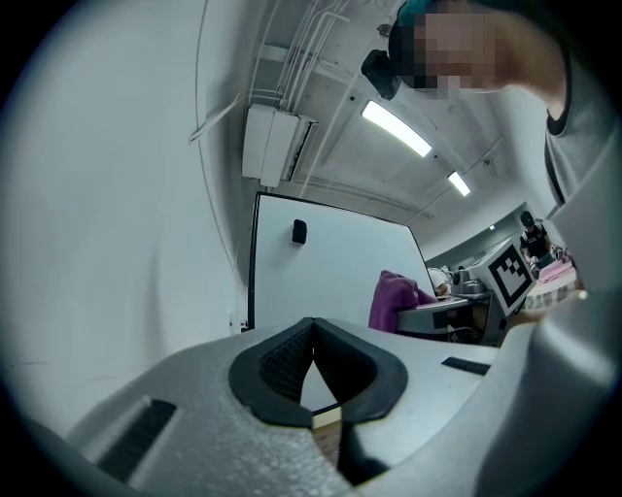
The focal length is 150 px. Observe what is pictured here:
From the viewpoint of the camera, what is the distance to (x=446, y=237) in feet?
11.413

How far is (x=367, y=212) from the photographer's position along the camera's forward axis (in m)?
3.826

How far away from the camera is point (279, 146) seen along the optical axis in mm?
1446

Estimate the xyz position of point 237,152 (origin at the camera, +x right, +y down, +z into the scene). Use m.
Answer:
(-0.987, -1.290, 1.699)

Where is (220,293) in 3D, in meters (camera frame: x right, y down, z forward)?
(-1.130, 0.591, 1.648)

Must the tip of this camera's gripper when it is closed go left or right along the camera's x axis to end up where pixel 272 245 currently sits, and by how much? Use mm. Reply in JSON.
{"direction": "left", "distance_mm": 152}

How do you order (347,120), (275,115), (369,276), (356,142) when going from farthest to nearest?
(356,142) → (347,120) → (275,115) → (369,276)

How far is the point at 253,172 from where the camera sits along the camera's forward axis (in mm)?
1680

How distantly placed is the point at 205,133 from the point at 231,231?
7.011 feet

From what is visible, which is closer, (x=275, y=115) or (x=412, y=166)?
(x=275, y=115)

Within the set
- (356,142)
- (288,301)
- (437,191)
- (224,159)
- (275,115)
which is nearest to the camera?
(288,301)

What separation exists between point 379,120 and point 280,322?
6.414ft

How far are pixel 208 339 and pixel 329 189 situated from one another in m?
2.858

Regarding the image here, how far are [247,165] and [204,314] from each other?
66.02 inches

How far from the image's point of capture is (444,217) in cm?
348.3

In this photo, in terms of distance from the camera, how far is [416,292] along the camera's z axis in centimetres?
15.4

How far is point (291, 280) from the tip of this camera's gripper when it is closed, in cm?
42.6

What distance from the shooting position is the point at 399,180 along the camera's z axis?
106.41 inches

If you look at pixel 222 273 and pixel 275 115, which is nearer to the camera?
pixel 275 115

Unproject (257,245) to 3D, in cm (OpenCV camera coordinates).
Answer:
(-19.8, -0.7, 53.6)

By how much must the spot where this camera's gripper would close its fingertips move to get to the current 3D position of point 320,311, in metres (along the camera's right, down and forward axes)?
(0.030, 0.182, 0.403)

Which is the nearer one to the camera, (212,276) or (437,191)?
(212,276)

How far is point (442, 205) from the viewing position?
342.3 centimetres

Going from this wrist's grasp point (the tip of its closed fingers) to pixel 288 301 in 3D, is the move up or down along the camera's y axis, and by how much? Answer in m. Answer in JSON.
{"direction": "down", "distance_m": 0.134}

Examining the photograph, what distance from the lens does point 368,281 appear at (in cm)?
67.1

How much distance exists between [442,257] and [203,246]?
221.05 inches

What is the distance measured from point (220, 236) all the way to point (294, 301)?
61.78 inches
